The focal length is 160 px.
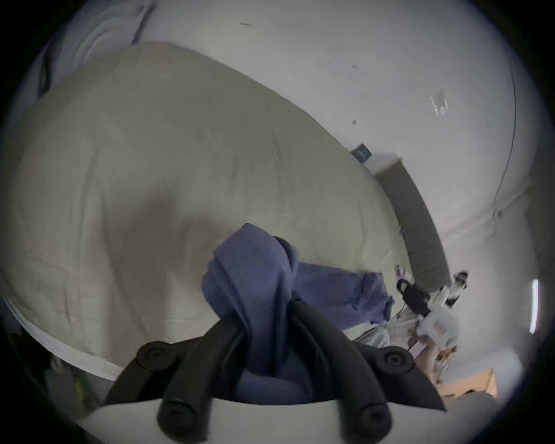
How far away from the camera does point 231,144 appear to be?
32.0 centimetres

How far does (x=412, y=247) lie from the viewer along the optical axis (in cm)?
90.8

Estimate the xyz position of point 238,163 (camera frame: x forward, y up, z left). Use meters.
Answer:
(0.311, 0.119, 0.080)

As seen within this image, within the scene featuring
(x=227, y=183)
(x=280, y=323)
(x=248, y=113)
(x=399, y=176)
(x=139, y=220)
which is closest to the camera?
(x=280, y=323)

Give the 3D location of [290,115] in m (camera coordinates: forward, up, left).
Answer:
(0.649, 0.491, -0.058)

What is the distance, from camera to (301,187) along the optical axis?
421 millimetres

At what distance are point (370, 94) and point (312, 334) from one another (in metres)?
1.302

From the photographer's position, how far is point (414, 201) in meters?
0.982

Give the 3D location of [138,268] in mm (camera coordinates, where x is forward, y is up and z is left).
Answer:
(146, -55, 168)

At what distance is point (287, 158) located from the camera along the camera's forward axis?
0.435 meters

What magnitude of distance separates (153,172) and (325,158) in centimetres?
62.8

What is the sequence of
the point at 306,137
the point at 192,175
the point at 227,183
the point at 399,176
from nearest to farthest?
the point at 192,175 → the point at 227,183 → the point at 306,137 → the point at 399,176

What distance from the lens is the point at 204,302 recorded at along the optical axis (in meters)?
0.182

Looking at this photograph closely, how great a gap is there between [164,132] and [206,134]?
0.088 meters

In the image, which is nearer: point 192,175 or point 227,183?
point 192,175

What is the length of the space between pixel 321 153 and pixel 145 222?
65.5cm

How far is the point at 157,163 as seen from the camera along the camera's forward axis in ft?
0.665

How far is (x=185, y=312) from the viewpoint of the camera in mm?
161

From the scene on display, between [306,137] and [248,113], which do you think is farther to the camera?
[306,137]

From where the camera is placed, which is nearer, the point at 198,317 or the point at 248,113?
the point at 198,317

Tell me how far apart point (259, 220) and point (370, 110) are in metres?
1.207

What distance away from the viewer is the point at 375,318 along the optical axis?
389 mm

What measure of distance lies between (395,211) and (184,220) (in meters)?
1.384
